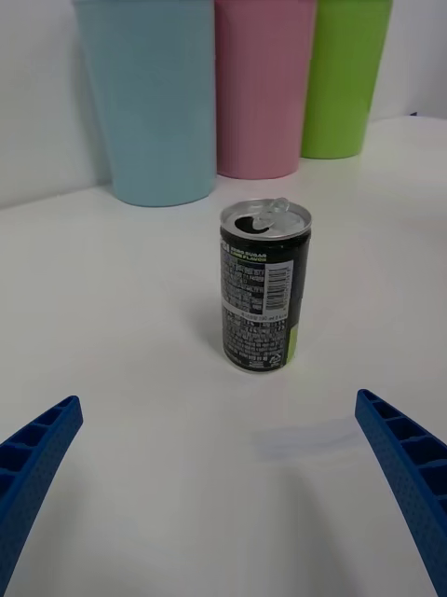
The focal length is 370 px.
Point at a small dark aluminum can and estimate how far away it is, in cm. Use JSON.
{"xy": [263, 289], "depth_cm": 20.7}
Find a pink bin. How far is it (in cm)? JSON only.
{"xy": [263, 84], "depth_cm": 48.9}
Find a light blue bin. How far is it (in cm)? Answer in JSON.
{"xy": [154, 94], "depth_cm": 41.0}
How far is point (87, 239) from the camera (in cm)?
42.4
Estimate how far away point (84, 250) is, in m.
0.403
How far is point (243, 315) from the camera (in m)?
0.224
